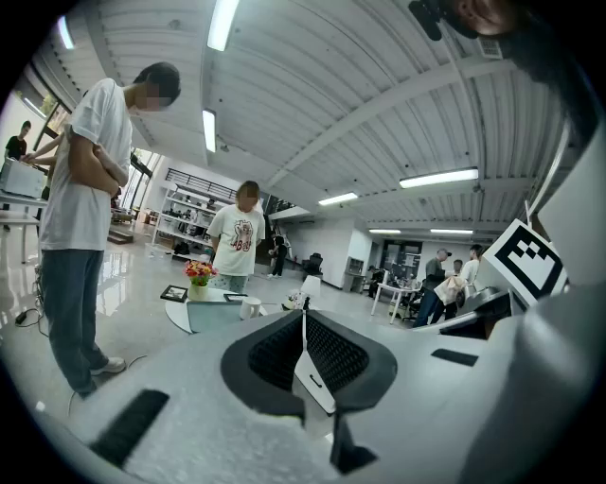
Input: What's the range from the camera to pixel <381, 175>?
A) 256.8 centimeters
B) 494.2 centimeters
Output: A)
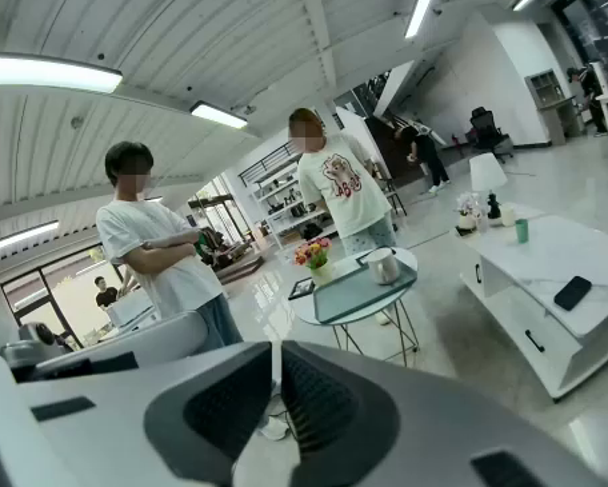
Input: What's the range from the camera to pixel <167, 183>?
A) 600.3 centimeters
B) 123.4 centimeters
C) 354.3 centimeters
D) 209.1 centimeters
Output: C)
